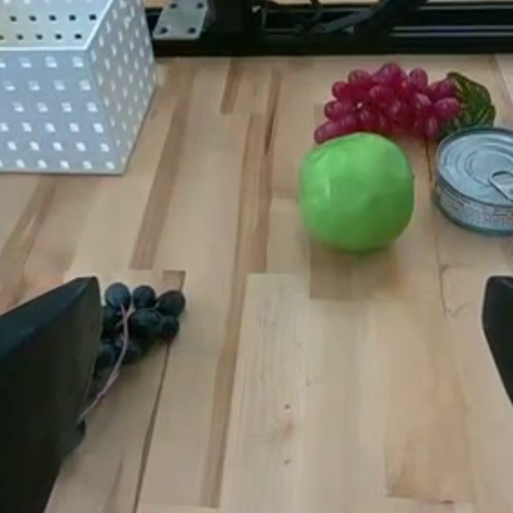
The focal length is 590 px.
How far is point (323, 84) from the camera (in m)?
0.570
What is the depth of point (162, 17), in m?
0.644
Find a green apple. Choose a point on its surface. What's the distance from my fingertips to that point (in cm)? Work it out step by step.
Where the fingertips would meet: at (297, 298), depth ≈ 11.0 cm
Green apple: at (356, 180), depth ≈ 37.5 cm
Forward = object depth − fingertip depth = 37.5 − 11.0 = 26.5 cm
Right of the fingertips ≈ 6.2 cm
Down from the fingertips ≈ -2.9 cm
Distance = √(forward² + right² + down²) = √(26.5² + 6.2² + (-2.9)²) = 27.4 cm
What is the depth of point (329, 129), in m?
0.485
